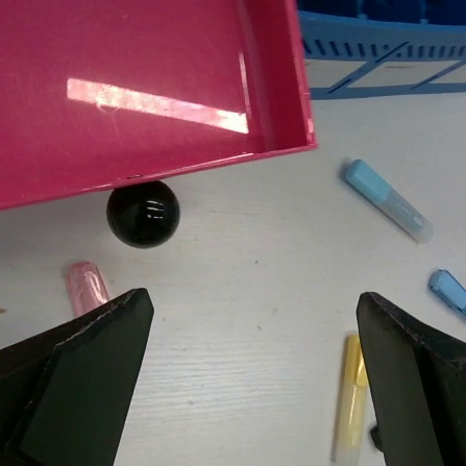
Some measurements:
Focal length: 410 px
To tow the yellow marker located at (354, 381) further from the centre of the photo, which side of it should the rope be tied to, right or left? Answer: right
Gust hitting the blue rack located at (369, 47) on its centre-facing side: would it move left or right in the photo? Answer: right
